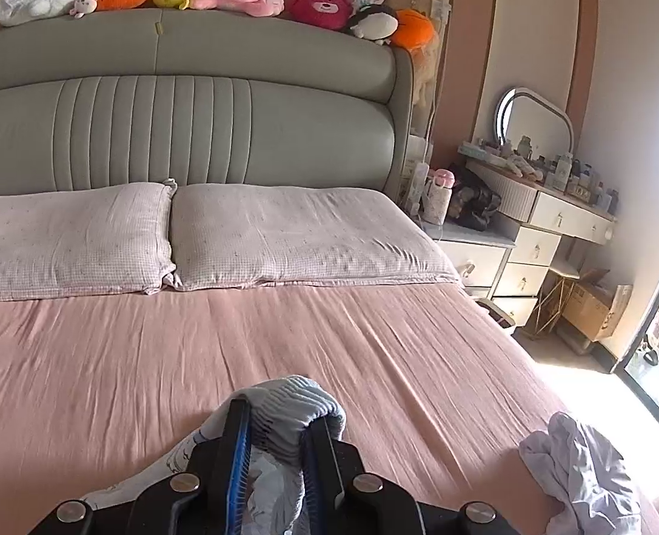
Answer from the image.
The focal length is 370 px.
Question: Length of the straight line joining the spot at (x=20, y=335) and the spot at (x=401, y=113)? Give it in inches. Reply in plain English.
Answer: About 45.5 inches, straight-line.

Question: If I drew a straight line from the spot at (x=167, y=29) to the spot at (x=512, y=92), how long would it be? Give it in inches. Reply in plain English.
Answer: Looks like 54.5 inches.

Question: The spot at (x=234, y=74) or the spot at (x=167, y=29), farther from camera? Reply in plain English.
Answer: The spot at (x=234, y=74) is the more distant one.

Question: How much distance separates the camera from the spot at (x=20, y=335)? Give it in inches. Reply in plain English.
Answer: 16.9 inches or so.

Question: Camera distance of the spot at (x=512, y=92)? Give it in inches. Reply in plain English.
Answer: Somewhere near 55.4 inches.

Question: Tell me whether the spot at (x=401, y=113) is closer to the camera than the spot at (x=89, y=389).
Answer: no

Question: Find the distance between the spot at (x=341, y=508) and the camera. Give it in inches. Reply in plain English.
Answer: That's 2.6 inches.

